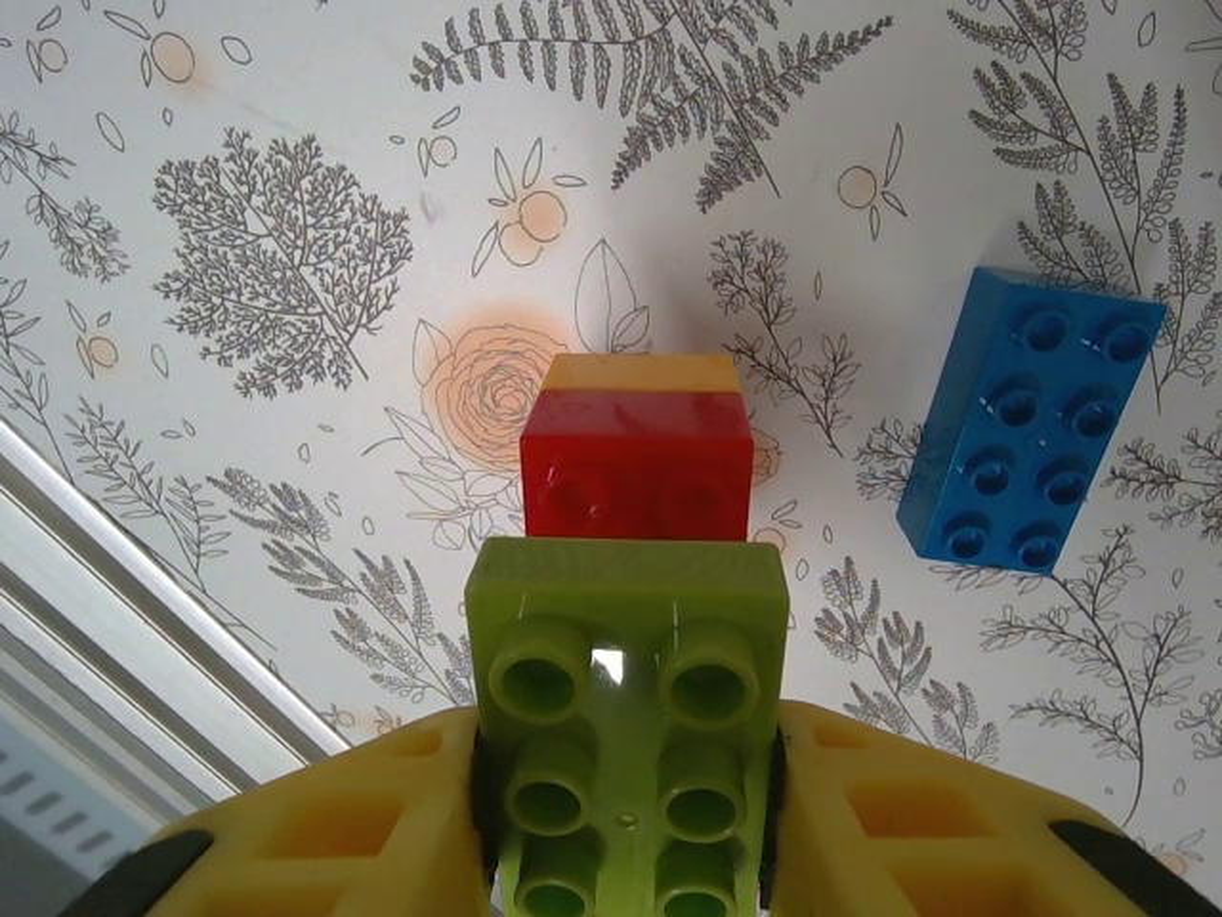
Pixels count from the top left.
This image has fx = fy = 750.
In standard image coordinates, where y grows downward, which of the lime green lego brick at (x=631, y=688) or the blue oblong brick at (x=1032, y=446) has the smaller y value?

the blue oblong brick

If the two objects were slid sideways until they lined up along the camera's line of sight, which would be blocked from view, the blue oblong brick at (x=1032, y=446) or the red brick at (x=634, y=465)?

the blue oblong brick

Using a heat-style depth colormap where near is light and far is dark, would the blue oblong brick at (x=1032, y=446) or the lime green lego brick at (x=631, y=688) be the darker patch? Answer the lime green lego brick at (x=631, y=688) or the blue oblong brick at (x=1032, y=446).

the blue oblong brick

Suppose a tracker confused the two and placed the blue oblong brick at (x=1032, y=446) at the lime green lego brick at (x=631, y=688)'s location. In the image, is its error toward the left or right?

left

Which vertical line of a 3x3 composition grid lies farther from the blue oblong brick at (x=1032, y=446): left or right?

left

